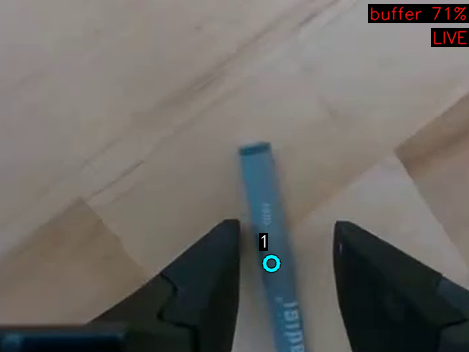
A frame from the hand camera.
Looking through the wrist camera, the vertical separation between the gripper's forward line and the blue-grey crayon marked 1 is 0.2 centimeters down.
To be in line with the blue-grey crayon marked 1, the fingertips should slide 0.6 centimeters to the left.
